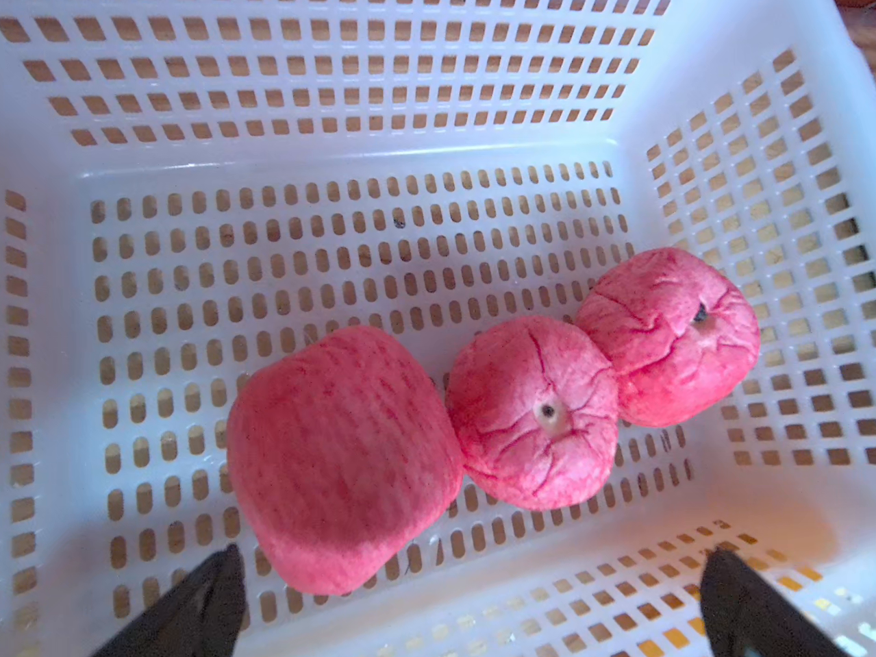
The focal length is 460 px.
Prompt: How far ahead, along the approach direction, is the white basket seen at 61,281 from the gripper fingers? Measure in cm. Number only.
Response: 11

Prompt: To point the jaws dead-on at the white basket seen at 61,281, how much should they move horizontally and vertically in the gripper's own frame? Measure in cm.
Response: left 16 / up 2

